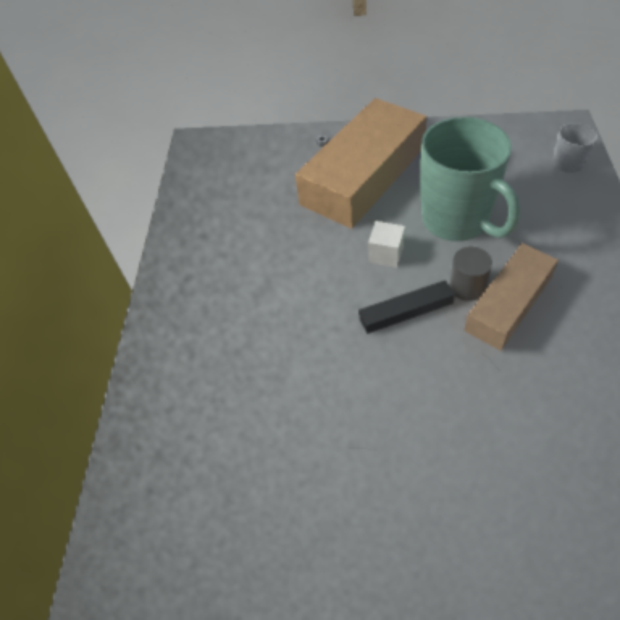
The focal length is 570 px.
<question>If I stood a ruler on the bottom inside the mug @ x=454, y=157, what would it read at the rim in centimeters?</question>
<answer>9.0</answer>
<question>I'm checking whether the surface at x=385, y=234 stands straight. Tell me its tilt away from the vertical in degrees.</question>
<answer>90</answer>
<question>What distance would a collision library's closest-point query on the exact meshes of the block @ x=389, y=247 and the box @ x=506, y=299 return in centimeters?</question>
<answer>9.2</answer>
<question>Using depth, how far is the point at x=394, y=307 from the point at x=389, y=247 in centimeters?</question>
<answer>6.4</answer>
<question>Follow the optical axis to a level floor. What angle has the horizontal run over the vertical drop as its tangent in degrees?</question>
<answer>37</answer>
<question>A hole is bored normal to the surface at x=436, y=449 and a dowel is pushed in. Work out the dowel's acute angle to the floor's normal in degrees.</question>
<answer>0</answer>
